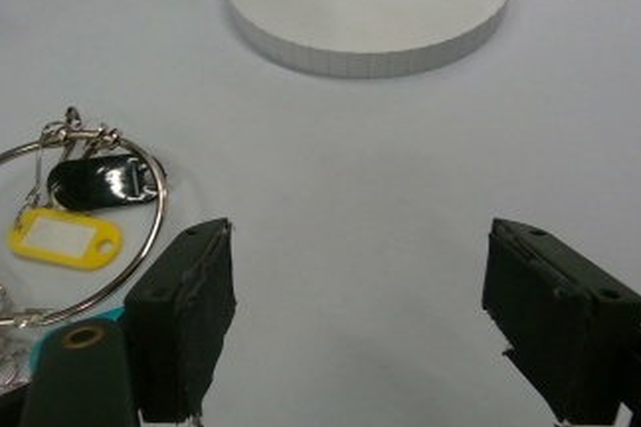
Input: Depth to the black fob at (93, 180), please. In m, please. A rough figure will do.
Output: It's about 0.18 metres away.
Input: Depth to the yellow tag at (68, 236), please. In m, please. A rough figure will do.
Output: It's about 0.18 metres away.
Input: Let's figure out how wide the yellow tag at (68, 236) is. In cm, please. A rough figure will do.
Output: Looks like 2 centimetres.
